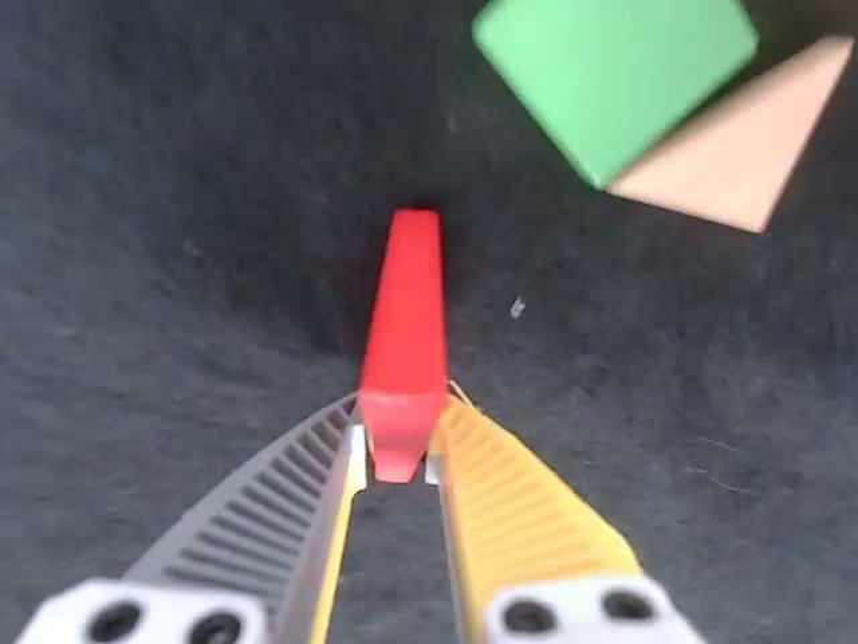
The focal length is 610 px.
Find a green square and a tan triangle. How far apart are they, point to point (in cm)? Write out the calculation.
Green square: at (614, 69), depth ~ 10.0 cm
Tan triangle: at (729, 141), depth ~ 11.1 cm
Difference across the image ~ 2.6 cm
Depth difference = 11.1 - 10.0 = 1.1 cm
Distance = sqrt(difference across the image**2 + depth difference**2) = sqrt(2.6**2 + 1.1**2) = 2.8 cm
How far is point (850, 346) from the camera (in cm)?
14.4
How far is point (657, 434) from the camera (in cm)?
14.8
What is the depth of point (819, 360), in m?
0.145
